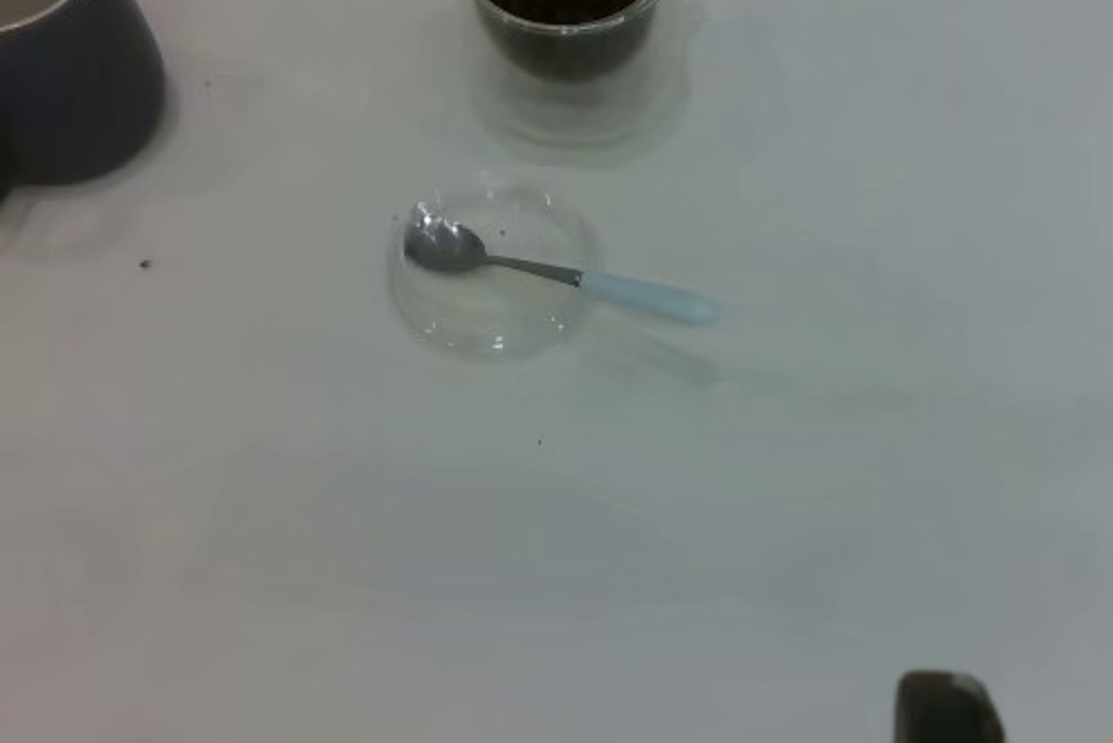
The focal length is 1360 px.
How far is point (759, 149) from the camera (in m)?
0.601
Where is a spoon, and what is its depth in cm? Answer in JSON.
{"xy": [440, 245], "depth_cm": 56.3}
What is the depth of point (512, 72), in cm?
61.5
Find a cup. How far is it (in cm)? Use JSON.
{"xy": [81, 72], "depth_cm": 53.8}
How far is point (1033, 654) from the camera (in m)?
0.486
